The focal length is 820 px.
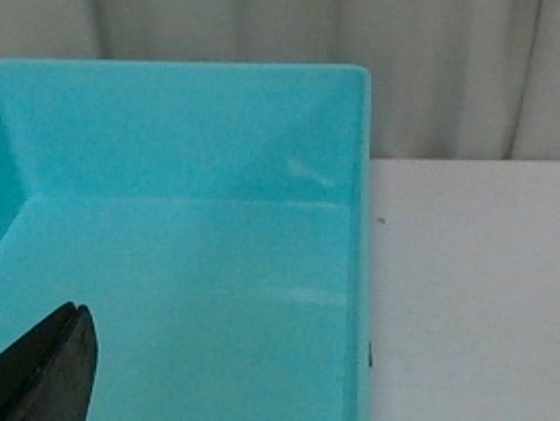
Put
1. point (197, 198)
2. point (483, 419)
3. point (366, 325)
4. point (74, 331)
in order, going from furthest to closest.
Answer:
point (197, 198), point (483, 419), point (366, 325), point (74, 331)

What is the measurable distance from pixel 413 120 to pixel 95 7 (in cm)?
23.3

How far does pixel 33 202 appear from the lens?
1.856 feet

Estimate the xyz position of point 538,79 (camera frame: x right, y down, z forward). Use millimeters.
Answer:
(179, -91, 551)

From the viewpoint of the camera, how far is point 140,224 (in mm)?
543

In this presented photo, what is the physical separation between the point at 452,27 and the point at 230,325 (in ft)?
0.800

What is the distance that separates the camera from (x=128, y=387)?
43.3cm

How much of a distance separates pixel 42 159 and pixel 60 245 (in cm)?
6.4

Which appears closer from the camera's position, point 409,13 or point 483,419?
point 483,419

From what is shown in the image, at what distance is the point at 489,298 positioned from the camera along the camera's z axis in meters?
0.483

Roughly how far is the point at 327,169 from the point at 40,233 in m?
0.189

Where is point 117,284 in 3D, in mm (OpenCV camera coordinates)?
(-95, 43, 497)

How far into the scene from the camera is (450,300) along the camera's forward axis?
483mm

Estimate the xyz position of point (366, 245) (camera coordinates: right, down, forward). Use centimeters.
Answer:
(3.8, 1.5, 36.3)

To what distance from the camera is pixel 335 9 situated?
21.04 inches

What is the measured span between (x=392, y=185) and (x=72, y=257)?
220mm

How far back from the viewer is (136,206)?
55.7cm

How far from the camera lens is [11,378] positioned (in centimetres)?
8.7

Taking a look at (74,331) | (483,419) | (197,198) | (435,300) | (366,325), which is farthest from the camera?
(197,198)

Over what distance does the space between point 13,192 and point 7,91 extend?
68 mm

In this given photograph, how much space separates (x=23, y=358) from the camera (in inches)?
3.54

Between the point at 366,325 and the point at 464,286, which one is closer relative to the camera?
the point at 366,325
